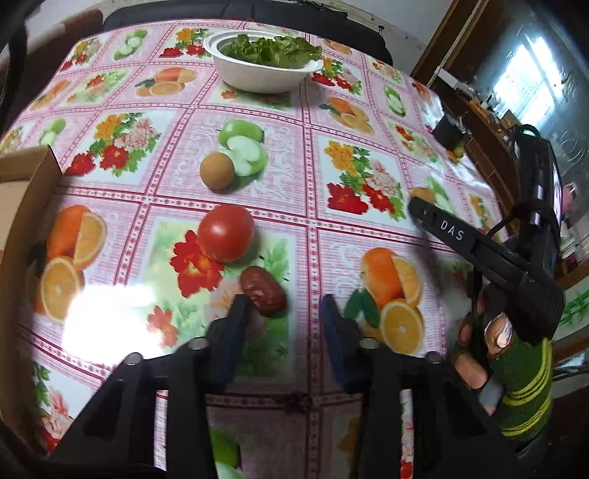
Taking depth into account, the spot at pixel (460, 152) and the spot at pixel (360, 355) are 18 inches apart.
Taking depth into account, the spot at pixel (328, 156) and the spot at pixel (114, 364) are 9 inches apart.
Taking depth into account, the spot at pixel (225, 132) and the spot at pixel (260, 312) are 6 inches apart.
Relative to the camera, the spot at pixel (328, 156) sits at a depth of 8 inches.
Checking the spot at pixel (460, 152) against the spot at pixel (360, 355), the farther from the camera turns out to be the spot at pixel (460, 152).
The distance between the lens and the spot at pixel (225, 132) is 7 inches.
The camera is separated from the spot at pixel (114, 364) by 4 inches.
